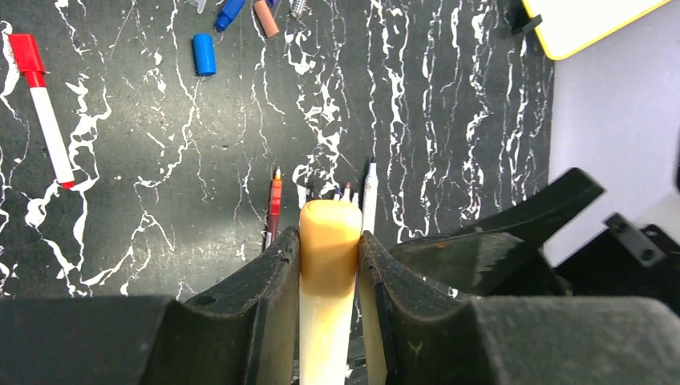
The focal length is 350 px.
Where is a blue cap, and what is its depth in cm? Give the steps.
Location: (204, 54)
Edge pixels: (201, 34), (207, 75)
Span in the image = sqrt((207 - 201)**2 + (75 - 34)**2) = 41 px
Physical span ~ 3.3 cm
Depth = focal length * physical span / span in the image = 350 * 3.3 / 41 = 28.2 cm
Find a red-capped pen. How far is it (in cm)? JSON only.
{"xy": [277, 184], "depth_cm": 34.2}
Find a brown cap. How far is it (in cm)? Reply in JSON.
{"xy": [265, 16], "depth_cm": 31.7}
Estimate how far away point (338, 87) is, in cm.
37.8
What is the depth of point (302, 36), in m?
0.349
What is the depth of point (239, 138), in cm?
32.4
